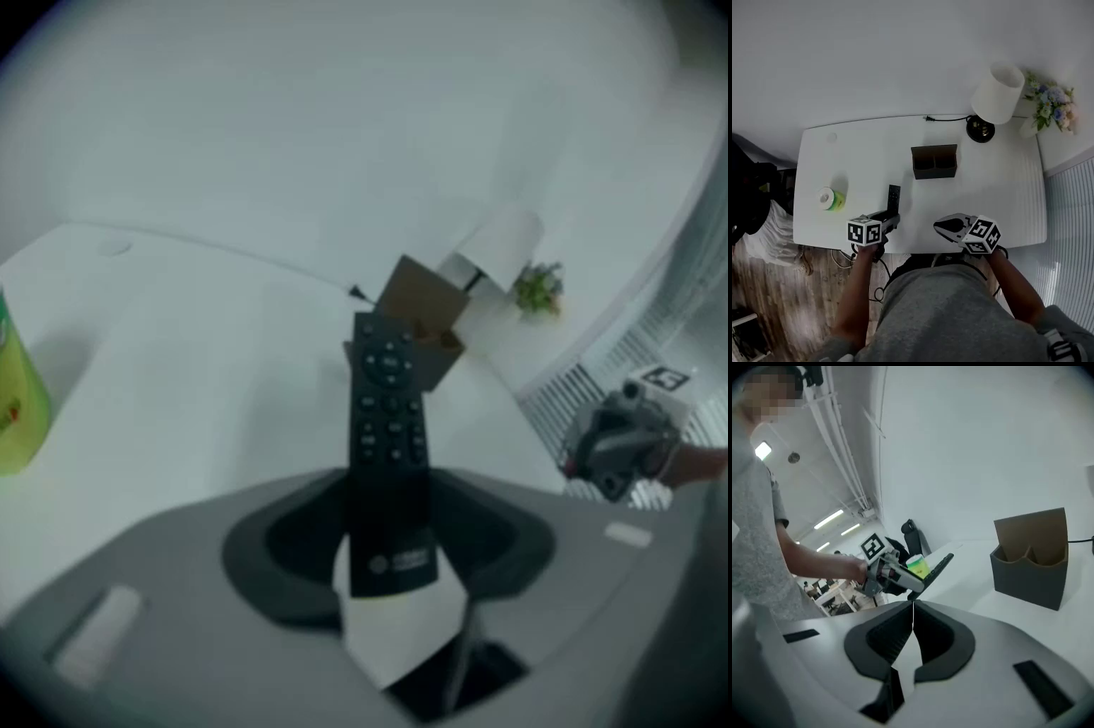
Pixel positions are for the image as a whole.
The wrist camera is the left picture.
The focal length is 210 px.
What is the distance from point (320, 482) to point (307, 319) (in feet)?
0.95

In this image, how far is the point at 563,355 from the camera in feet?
1.65

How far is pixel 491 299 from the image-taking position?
2.008ft

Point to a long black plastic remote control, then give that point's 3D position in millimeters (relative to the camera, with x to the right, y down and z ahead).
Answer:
[390, 428], at (13, 32, 101)

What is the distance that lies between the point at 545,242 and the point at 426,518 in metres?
0.81

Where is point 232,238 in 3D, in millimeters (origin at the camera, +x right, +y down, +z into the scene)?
(-258, -241, 351)

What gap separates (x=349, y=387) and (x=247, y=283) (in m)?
0.23

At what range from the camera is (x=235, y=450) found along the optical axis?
0.16 meters

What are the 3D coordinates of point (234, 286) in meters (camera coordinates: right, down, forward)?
(-0.201, -0.118, 0.297)

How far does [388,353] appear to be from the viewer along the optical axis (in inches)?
4.66

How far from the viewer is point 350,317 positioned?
0.40 meters

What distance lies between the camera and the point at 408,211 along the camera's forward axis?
15.30 inches

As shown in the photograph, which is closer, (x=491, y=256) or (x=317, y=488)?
(x=317, y=488)

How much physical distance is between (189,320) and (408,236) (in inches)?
17.30

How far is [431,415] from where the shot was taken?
1.071 feet

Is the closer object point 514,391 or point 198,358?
point 198,358

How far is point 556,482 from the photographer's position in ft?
1.33

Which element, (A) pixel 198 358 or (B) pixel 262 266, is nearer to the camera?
(A) pixel 198 358
